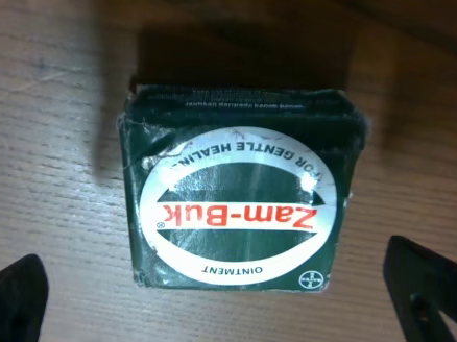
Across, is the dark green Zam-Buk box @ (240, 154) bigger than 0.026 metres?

yep

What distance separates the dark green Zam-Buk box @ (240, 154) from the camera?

roughly 0.088 metres

